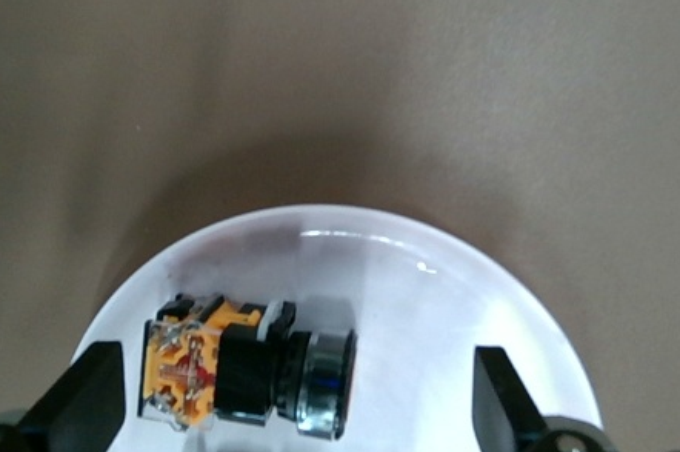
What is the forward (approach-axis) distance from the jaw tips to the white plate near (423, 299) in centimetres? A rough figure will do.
4 cm
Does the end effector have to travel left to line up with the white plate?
No
